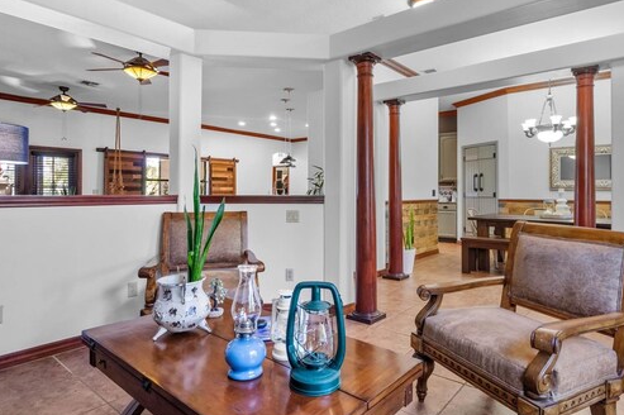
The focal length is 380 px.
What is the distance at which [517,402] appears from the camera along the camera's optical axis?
143cm

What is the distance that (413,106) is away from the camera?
570 centimetres

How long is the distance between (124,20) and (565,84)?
6432 millimetres

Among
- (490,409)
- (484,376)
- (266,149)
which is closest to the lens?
(484,376)

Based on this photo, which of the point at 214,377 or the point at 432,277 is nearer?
the point at 214,377

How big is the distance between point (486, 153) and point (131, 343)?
24.1 feet

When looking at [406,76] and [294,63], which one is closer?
[294,63]

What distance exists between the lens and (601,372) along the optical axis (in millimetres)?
1498

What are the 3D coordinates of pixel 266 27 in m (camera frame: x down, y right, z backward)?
(-1.83, -0.45, -3.87)

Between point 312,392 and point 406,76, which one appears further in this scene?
point 406,76

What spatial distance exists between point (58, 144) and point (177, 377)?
7042 millimetres

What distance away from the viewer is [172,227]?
126 inches

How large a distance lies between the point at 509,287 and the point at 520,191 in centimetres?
557

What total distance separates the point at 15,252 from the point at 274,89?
407 cm

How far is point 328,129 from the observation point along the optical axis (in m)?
3.45

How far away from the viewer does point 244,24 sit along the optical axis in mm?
3829

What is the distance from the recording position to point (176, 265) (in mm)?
3129

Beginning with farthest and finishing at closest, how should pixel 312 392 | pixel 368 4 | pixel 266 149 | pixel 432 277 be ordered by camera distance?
pixel 266 149
pixel 432 277
pixel 368 4
pixel 312 392

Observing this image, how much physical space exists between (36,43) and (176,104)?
208 centimetres

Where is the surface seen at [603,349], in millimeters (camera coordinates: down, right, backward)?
(588, 1207, -1544)

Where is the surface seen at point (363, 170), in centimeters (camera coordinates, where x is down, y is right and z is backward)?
(-33, 46, -330)

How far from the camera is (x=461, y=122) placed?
25.7 feet

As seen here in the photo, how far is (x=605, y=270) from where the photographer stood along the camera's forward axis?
5.51ft
